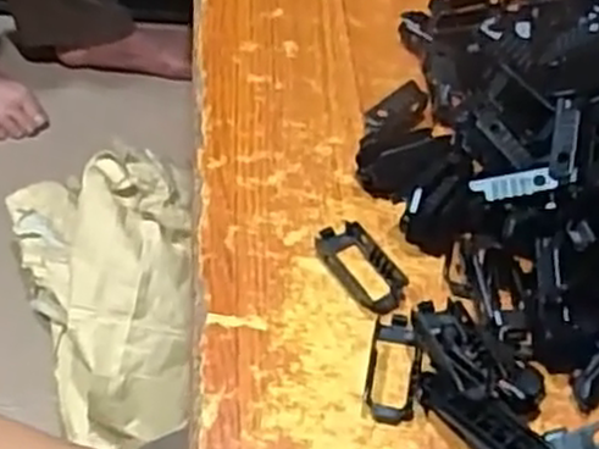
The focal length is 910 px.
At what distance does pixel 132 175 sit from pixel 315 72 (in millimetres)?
438

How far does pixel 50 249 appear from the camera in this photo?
3.297 feet

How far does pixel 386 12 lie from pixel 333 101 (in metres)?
0.083

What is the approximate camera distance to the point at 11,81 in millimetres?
1235

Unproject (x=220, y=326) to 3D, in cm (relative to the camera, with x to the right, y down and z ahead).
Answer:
(-3.4, 4.4, 40.2)

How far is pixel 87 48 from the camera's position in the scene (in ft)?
4.149

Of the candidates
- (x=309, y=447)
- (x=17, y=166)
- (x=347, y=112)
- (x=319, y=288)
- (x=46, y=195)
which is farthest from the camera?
(x=17, y=166)

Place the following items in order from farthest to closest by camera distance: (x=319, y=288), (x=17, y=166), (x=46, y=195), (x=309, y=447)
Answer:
1. (x=17, y=166)
2. (x=46, y=195)
3. (x=319, y=288)
4. (x=309, y=447)

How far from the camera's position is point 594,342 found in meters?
0.381

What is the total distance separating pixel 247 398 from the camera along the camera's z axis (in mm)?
381

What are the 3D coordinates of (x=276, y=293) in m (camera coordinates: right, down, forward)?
(-0.010, 0.031, 0.416)

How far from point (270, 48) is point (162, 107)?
2.526ft

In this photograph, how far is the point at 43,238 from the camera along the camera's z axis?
1004 millimetres

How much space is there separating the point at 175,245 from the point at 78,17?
1.501 ft

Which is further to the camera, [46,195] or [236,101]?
[46,195]

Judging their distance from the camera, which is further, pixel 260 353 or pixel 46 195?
pixel 46 195

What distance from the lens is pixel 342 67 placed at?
50.6 centimetres

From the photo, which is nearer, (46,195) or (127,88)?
(46,195)

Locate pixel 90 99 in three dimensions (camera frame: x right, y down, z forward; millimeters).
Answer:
(-284, -172, 1257)

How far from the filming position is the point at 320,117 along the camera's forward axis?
484 millimetres

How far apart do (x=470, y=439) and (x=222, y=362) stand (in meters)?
0.108

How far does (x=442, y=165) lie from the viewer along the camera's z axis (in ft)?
1.436

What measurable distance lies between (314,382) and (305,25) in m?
0.234
